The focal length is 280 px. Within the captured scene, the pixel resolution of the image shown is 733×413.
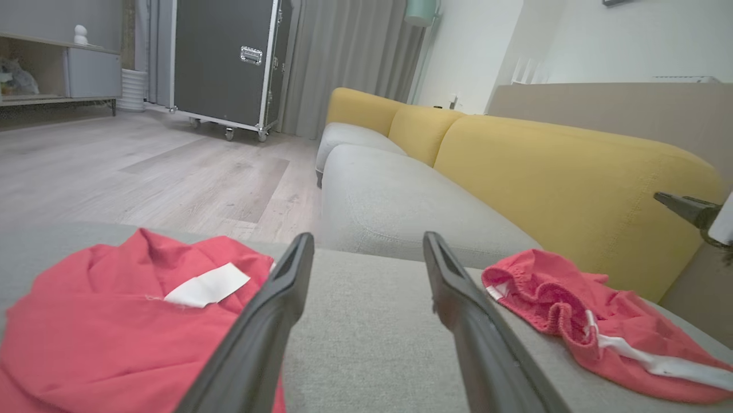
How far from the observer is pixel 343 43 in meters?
3.09

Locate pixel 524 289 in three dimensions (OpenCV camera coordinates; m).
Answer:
(0.194, 0.086, 0.343)

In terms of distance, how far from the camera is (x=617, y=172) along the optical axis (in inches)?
25.79

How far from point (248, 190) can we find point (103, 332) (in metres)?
1.40

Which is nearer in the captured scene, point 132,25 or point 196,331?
point 196,331

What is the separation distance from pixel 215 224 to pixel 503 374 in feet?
3.92

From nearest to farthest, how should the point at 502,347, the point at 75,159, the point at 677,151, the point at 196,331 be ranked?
1. the point at 502,347
2. the point at 196,331
3. the point at 677,151
4. the point at 75,159

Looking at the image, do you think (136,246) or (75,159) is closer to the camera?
(136,246)

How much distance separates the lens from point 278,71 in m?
2.63

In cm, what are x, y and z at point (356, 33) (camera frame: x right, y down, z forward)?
(-11.9, -206.9, 307.4)

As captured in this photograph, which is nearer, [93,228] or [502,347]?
[502,347]

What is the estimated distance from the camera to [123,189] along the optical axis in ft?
3.78

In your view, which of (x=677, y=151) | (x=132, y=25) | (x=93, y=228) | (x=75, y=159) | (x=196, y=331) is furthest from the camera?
(x=132, y=25)

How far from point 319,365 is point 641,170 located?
805mm

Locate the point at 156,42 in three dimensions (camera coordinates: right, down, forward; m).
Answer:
(-2.140, -1.806, 2.733)

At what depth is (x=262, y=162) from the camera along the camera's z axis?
78.81 inches

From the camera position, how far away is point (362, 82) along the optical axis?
328.3cm

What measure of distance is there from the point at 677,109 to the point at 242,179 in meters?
1.83

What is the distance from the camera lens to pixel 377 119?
104.13 inches

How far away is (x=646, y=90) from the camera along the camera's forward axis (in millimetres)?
887

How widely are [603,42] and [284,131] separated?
296.3 cm

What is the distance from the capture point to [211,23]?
1.96 m

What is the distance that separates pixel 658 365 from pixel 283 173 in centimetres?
187.1
